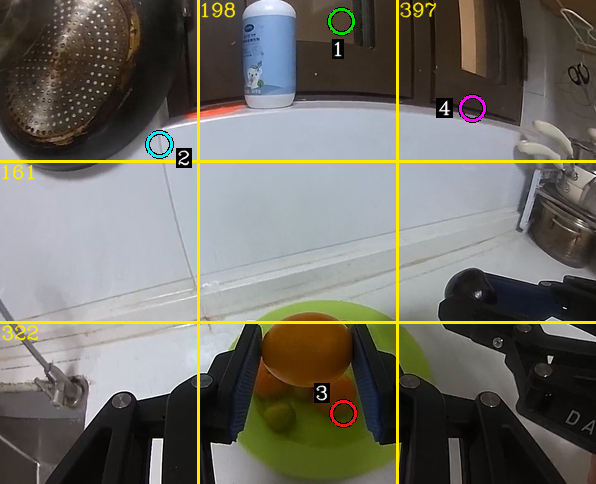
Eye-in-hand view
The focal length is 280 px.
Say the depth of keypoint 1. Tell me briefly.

0.304 metres.

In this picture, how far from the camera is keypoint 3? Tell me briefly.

Looks like 0.219 metres.

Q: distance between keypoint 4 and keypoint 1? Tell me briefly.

About 0.306 metres, straight-line.

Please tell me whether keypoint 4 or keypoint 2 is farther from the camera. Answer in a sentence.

It's keypoint 4.

